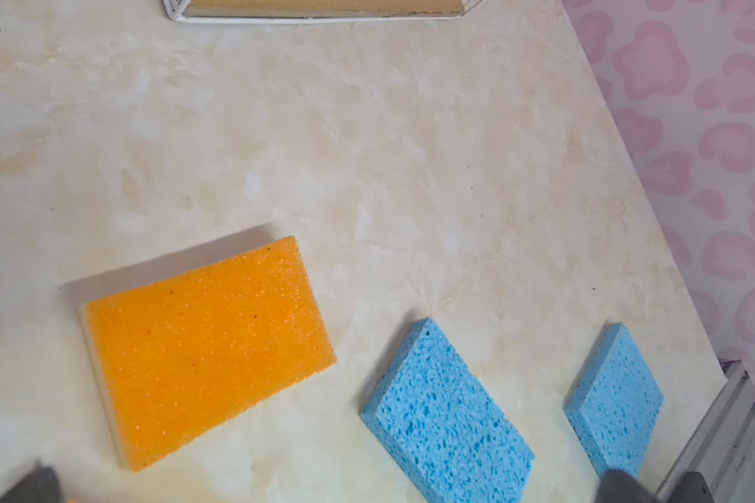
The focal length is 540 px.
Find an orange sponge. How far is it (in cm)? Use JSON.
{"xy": [212, 337], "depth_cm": 25.8}
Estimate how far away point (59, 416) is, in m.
0.230
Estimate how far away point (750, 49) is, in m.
0.593
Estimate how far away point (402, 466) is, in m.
0.318
